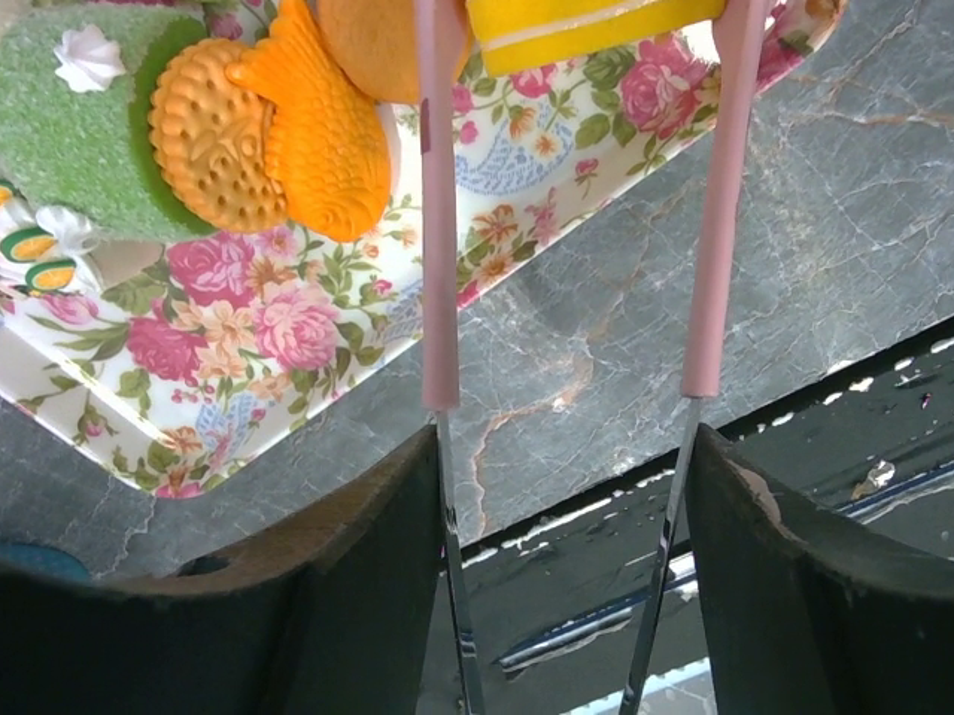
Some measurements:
Question: Moving forward 100 mm along where it's aimed, does the hand stay short of the green sugared cake near (69, 137)? Answer yes or no.
Answer: No.

Question: Do I correct left or right to get aligned with the green sugared cake near (69, 137)?
Answer: Left.

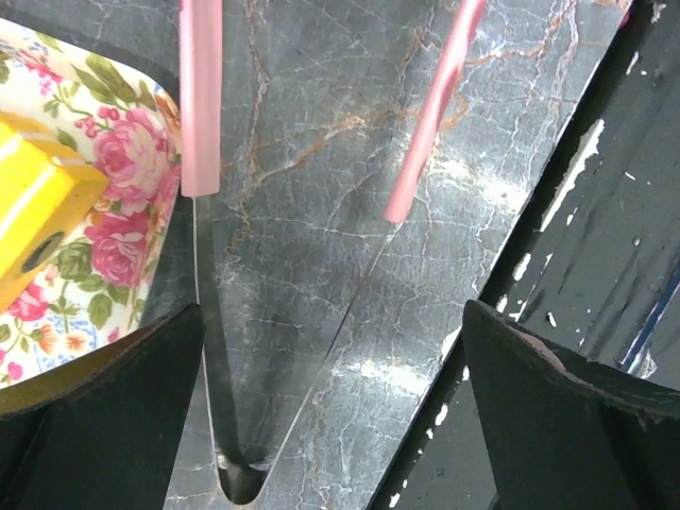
Question: Do I correct left or right to get aligned with the yellow cake near (5, 190)?
Answer: Left.

